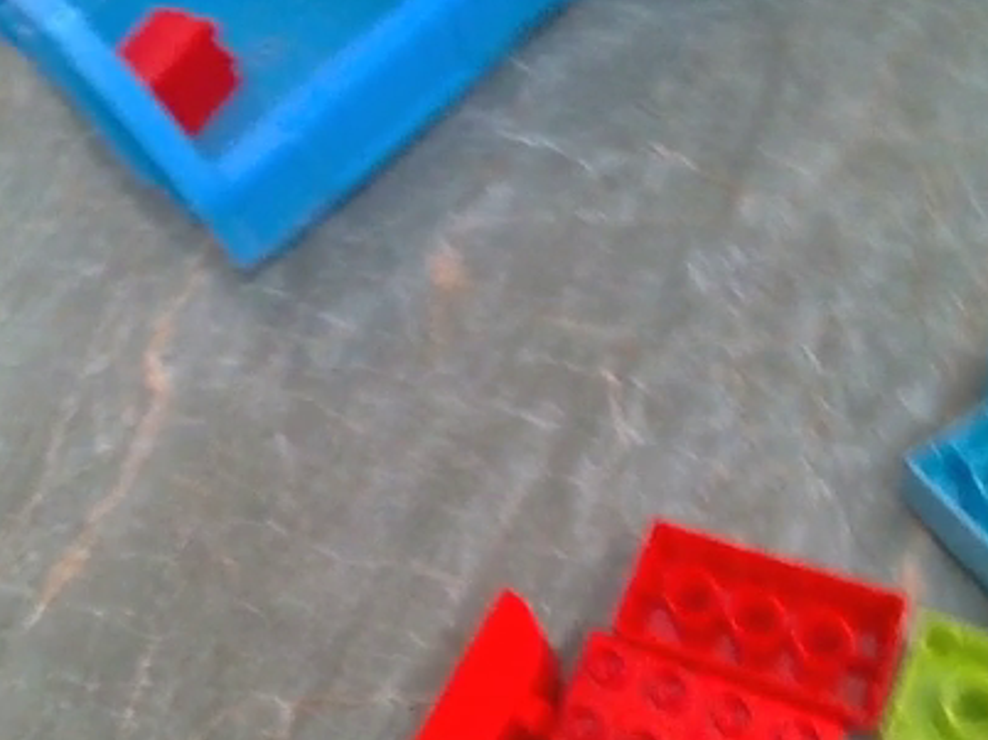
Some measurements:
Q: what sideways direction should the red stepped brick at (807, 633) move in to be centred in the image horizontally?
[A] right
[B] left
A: B
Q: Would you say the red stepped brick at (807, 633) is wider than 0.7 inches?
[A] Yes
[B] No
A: A
